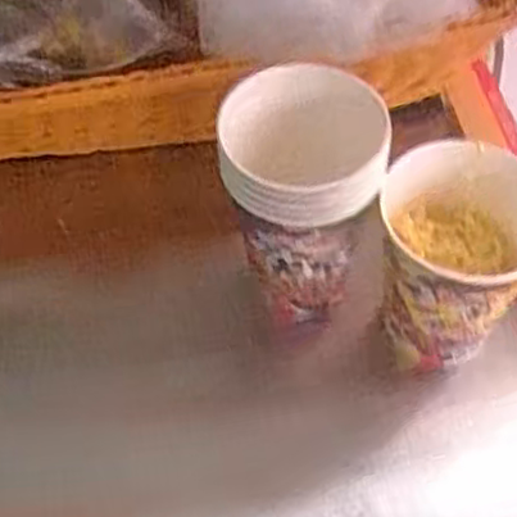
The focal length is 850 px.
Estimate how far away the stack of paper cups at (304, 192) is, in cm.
48.9
